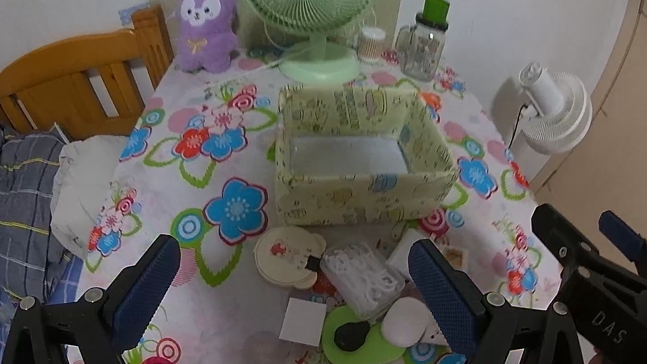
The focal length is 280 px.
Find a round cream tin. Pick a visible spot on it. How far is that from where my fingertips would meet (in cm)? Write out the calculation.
Where the fingertips would meet: pixel (292, 229), depth ≈ 13.1 cm
Round cream tin: pixel (285, 254), depth ≈ 29.3 cm
Ahead = object depth − fingertip depth = 29.3 − 13.1 = 16.2 cm
Right of the fingertips ≈ -0.8 cm
Down from the fingertips ≈ 7.3 cm
Distance = √(ahead² + right² + down²) = √(16.2² + (-0.8)² + 7.3²) = 17.8 cm
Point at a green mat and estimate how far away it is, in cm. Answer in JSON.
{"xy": [373, 356], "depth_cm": 21.6}
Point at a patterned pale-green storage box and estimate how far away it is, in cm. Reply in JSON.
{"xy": [361, 198], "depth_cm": 27.1}
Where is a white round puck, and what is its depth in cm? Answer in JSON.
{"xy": [405, 321], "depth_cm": 22.5}
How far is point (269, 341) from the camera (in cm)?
23.7
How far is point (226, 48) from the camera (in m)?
0.527
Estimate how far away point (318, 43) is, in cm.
50.8
